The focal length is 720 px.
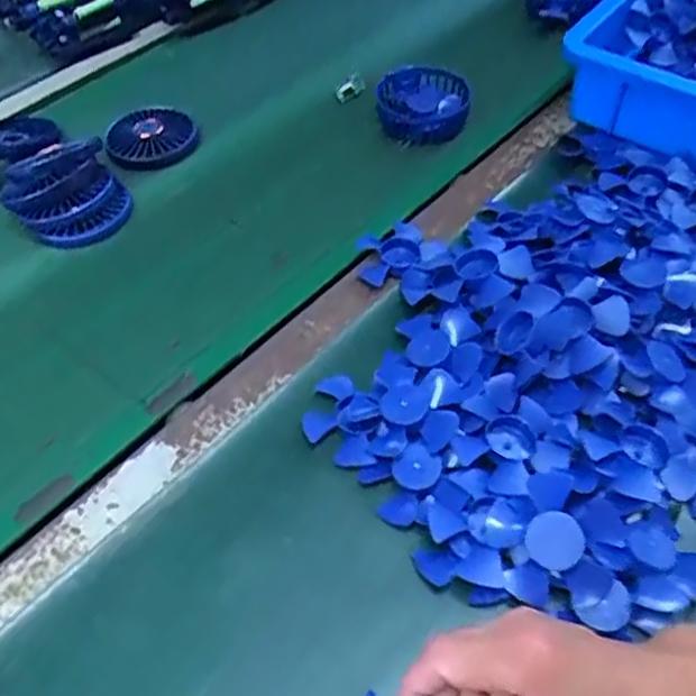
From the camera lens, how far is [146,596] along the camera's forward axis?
1.310 ft

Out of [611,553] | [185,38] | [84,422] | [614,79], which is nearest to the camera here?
[611,553]

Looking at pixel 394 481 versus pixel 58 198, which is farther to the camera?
pixel 58 198

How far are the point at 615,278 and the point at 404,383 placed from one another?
16.3cm

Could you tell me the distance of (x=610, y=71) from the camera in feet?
1.973

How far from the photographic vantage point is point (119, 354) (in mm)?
537

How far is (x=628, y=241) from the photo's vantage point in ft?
1.743

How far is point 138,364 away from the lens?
52.7 centimetres

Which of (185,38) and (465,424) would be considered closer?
(465,424)

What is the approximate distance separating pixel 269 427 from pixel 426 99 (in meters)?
0.397

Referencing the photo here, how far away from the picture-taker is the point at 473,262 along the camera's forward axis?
52.1cm

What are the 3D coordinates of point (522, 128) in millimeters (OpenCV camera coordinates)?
(164, -206, 674)

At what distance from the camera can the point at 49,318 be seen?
58.3 cm

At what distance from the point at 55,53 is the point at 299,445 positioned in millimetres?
562

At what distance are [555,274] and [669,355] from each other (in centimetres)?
9.1

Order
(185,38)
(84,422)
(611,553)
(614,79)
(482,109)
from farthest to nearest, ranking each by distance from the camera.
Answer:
(482,109), (185,38), (614,79), (84,422), (611,553)

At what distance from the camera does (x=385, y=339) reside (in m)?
0.515

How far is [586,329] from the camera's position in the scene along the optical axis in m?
0.466

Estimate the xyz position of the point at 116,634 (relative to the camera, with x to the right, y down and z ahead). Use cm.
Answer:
(-12.6, 15.6, 39.0)

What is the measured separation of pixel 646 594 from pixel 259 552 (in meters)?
0.218

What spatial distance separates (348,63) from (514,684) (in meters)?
0.644

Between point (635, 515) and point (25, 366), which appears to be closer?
point (635, 515)

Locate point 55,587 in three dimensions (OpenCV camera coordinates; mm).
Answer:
(-166, 136, 407)
